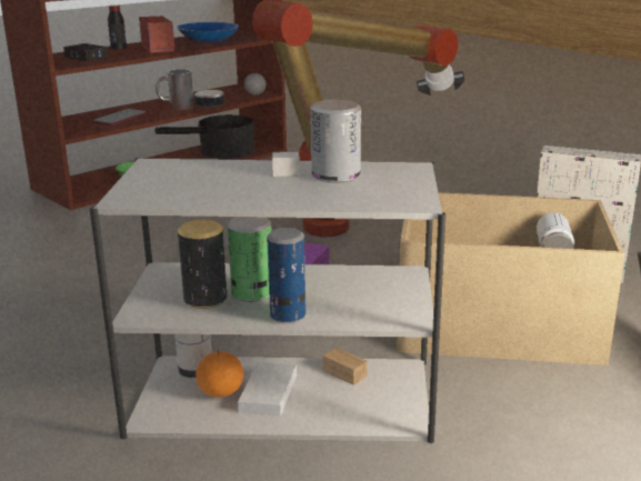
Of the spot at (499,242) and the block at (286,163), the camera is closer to the block at (286,163).
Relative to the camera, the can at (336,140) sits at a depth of 118 cm.
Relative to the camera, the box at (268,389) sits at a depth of 133 cm.
